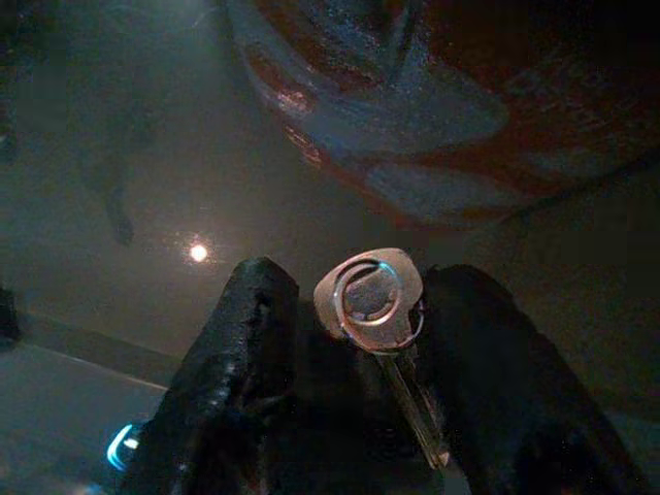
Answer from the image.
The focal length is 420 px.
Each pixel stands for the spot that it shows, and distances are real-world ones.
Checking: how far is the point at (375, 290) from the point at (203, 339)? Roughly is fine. About 38 mm.
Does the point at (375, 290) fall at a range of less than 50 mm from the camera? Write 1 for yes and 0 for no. 0
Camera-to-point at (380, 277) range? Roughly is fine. About 92 mm.
